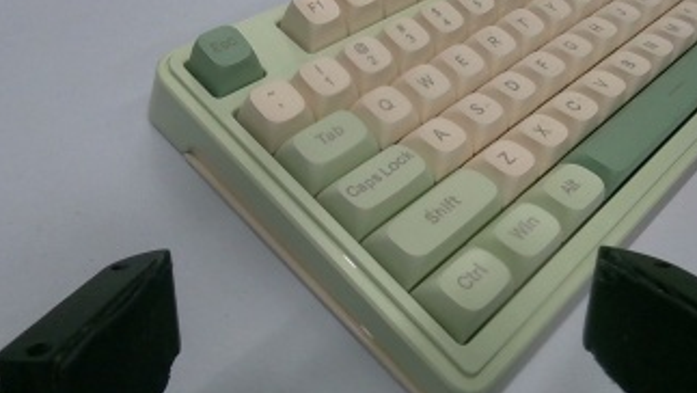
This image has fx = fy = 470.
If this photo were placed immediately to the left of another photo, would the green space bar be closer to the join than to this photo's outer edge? yes
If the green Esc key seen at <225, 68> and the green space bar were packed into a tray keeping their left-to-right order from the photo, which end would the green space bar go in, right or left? right
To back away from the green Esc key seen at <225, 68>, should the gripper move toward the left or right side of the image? right
